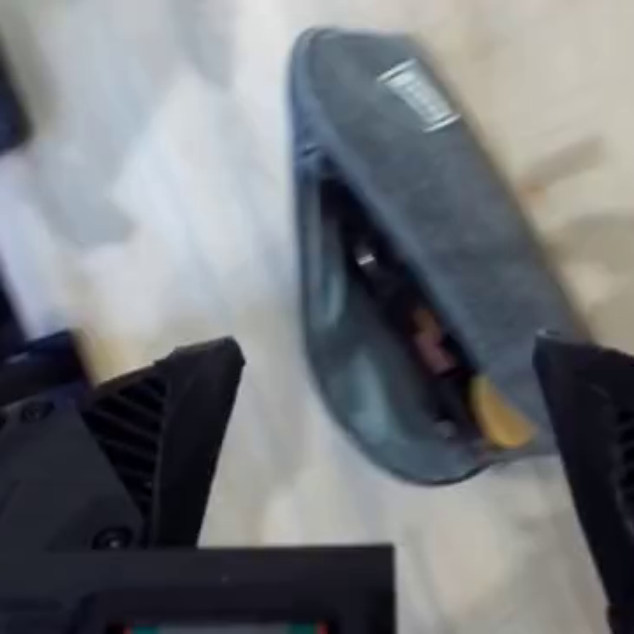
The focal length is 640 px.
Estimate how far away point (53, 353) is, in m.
0.435
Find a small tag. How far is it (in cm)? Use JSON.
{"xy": [405, 78], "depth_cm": 30.3}
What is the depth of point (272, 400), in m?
0.406
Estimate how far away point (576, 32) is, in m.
0.316
